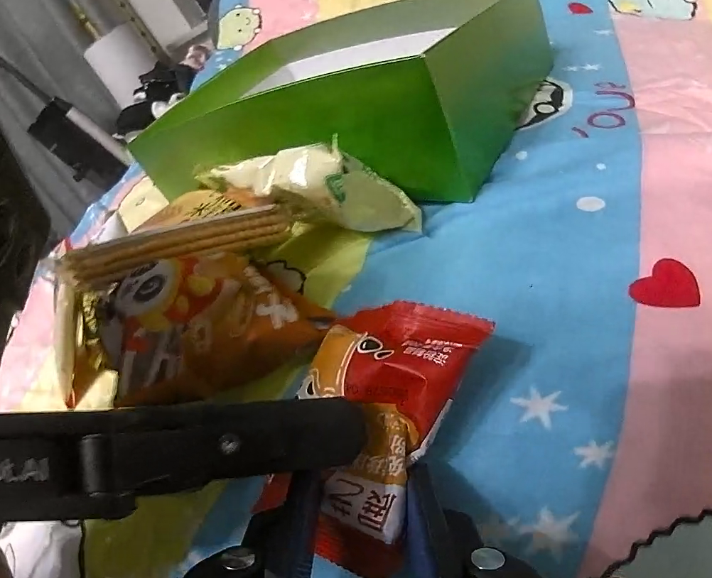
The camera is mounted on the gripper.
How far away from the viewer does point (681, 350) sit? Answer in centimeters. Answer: 10.8
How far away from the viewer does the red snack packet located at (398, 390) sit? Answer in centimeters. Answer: 11.7
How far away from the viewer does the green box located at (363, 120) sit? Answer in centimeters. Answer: 18.3
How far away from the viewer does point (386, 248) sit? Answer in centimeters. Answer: 19.7
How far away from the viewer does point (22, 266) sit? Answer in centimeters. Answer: 10.7
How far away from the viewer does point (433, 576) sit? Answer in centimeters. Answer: 6.8
